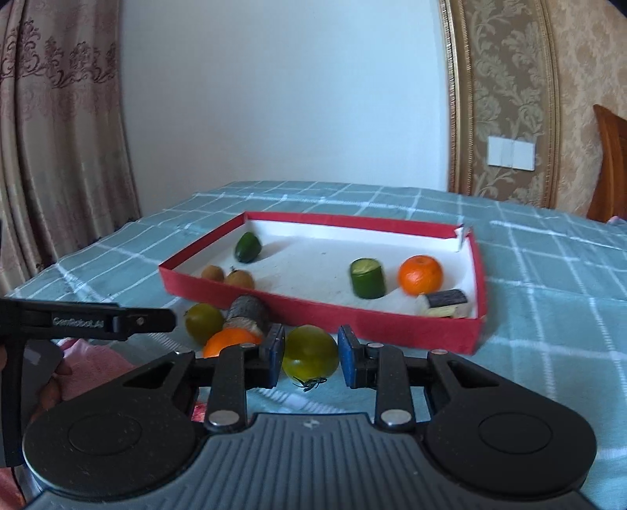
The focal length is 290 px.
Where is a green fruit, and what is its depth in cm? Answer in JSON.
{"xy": [310, 352], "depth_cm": 13.6}
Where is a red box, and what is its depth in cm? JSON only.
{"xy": [321, 309], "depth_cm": 21.6}
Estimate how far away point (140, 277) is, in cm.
33.9
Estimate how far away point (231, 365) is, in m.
0.081
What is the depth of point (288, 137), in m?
0.890
